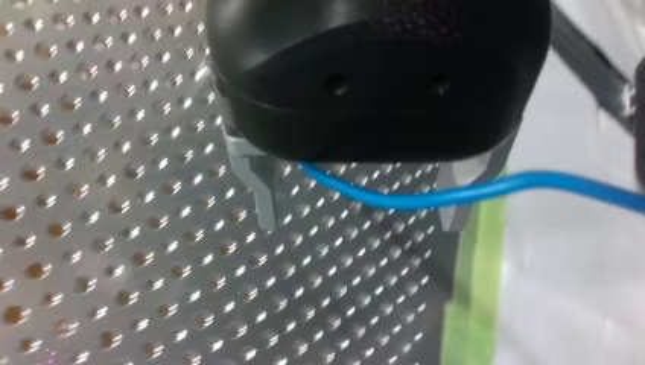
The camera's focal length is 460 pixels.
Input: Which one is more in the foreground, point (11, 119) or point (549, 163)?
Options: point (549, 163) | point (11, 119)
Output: point (11, 119)
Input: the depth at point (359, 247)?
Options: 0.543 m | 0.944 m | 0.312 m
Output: 0.312 m
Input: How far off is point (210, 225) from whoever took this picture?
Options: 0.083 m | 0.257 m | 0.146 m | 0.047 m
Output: 0.257 m
